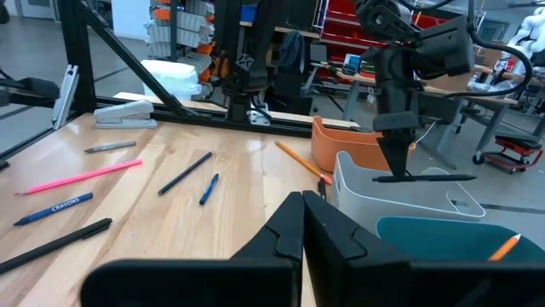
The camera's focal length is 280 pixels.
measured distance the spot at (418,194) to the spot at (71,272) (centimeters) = 53
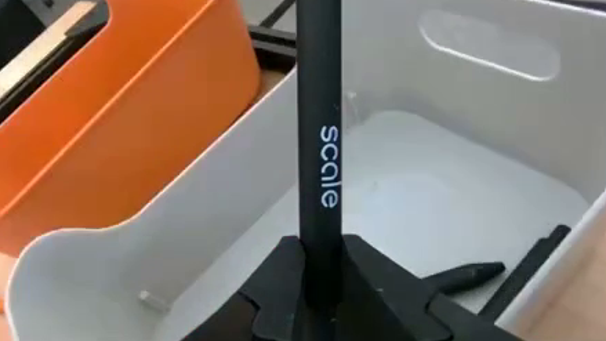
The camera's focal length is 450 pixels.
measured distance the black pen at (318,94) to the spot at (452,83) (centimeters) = 12
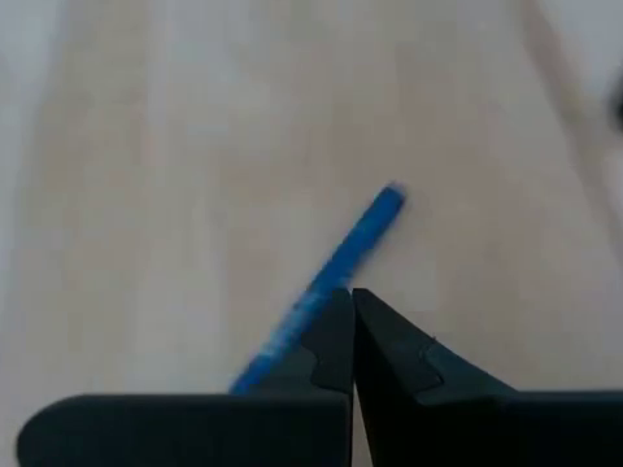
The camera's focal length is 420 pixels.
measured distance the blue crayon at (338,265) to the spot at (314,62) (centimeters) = 8
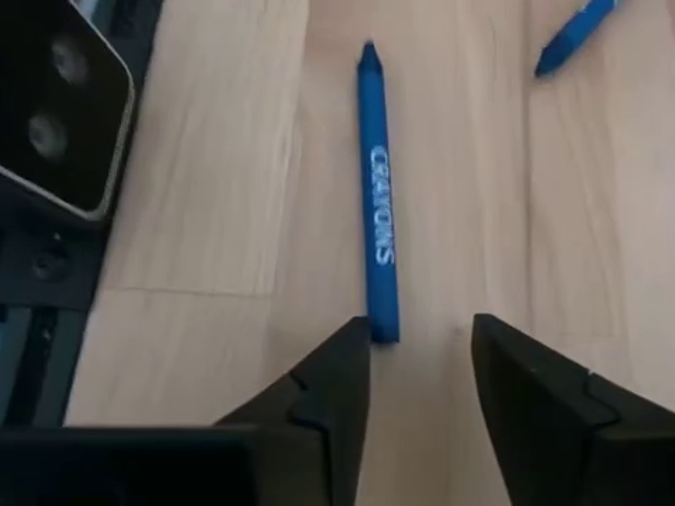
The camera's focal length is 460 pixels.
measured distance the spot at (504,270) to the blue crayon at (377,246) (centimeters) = 3
